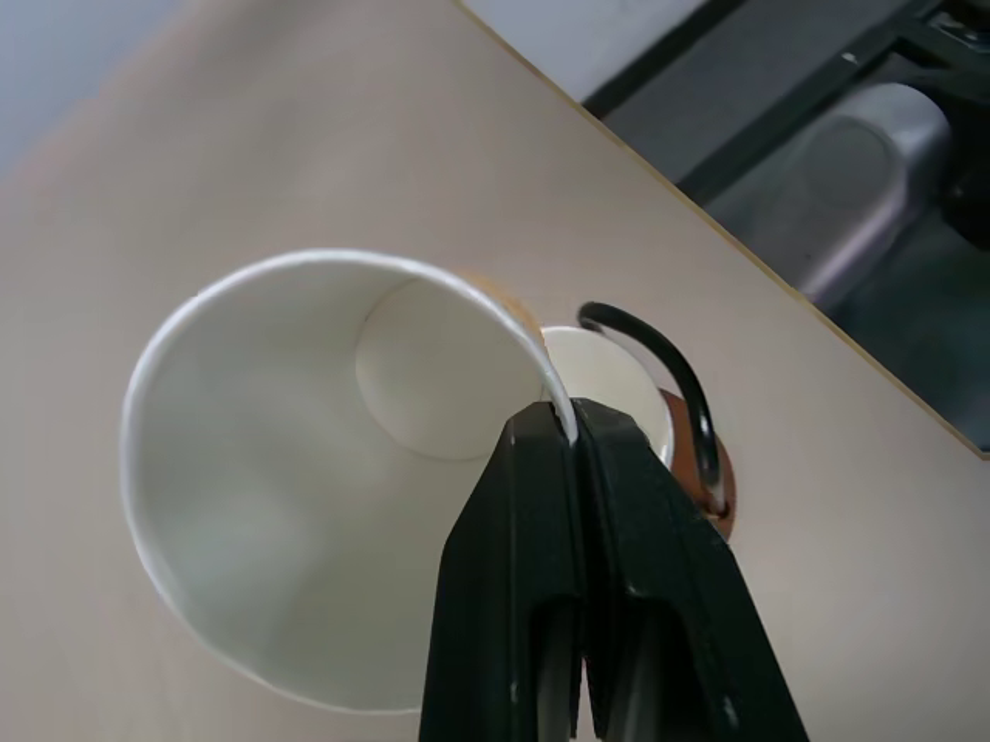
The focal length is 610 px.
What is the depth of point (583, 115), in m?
0.348
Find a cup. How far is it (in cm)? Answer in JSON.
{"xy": [317, 408], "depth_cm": 13.9}
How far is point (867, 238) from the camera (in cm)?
41.8
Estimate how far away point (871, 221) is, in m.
0.407
